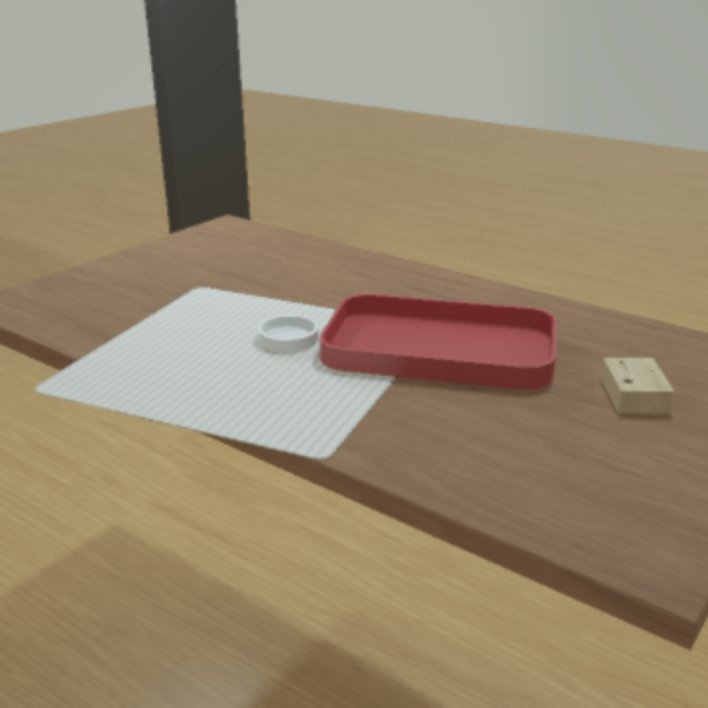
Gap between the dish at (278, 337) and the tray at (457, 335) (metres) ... 0.013
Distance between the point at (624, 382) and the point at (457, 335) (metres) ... 0.230
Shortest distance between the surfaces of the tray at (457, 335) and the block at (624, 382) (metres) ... 0.053
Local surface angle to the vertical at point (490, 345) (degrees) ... 90
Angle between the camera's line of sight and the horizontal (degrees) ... 26
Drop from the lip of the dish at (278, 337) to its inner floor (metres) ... 0.013
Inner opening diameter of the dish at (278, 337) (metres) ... 0.066
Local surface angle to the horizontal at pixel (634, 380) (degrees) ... 1
